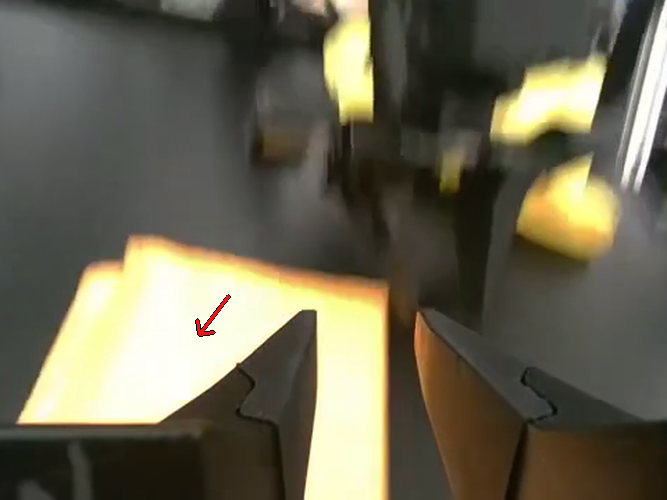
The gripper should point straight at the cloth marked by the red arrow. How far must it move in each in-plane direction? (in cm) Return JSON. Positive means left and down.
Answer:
{"left_cm": 7.7, "down_cm": 6.3}
